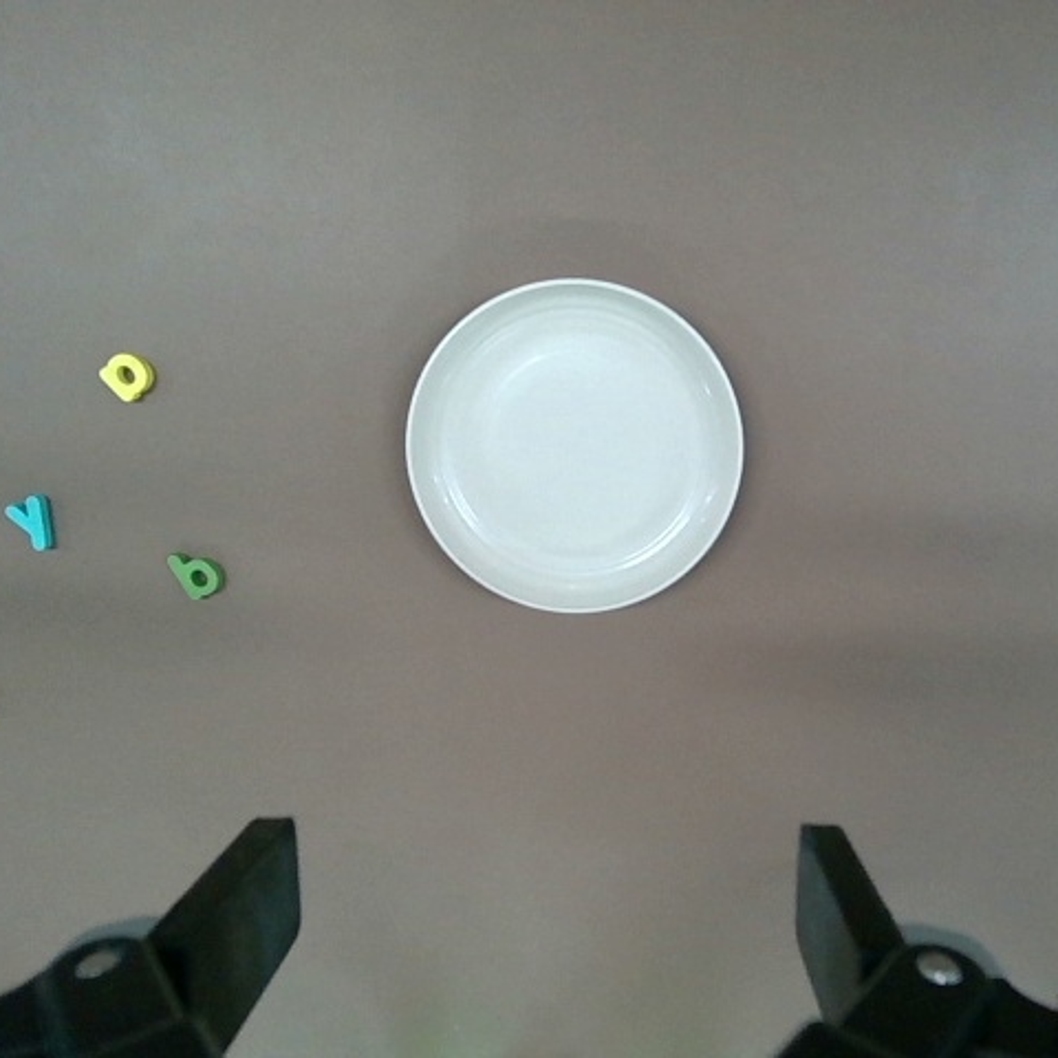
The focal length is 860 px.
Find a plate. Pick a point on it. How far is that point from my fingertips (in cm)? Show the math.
Where the fingertips would meet: at (555, 843), depth: about 16.4 cm
Plate: at (574, 430), depth: about 52.0 cm
Ahead = object depth - fingertip depth = 52.0 - 16.4 = 35.6 cm
Right of the fingertips: about -1.2 cm
Down from the fingertips: about -12.2 cm
Distance = sqrt(ahead^2 + right^2 + down^2) = sqrt(35.6^2 + (-1.2)^2 + (-12.2)^2) = 37.7 cm
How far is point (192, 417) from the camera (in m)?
0.52
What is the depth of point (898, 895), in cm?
59.9
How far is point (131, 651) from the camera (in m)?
0.56
